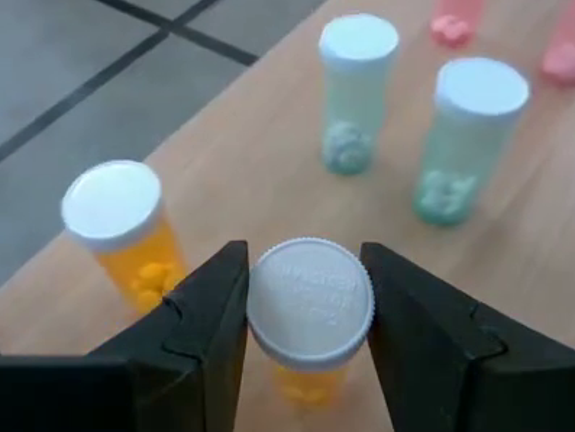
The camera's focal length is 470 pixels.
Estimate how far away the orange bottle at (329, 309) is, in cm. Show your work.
Physical span ≈ 2.5 cm
Edge pixels: (259, 346), (372, 287)
Span in the image = √((372 − 259)² + (346 − 287)²) = 127 px
Depth = focal length × physical span ÷ span in the image = 470 × 2.5 ÷ 127 = 9.3 cm
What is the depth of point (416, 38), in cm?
24.7
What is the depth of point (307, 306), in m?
0.093
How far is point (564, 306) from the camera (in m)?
0.151
